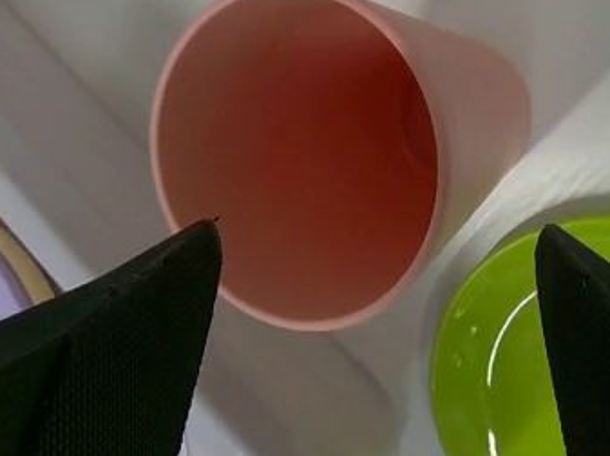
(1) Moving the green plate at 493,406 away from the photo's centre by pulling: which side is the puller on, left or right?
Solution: right
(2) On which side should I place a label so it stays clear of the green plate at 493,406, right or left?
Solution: left
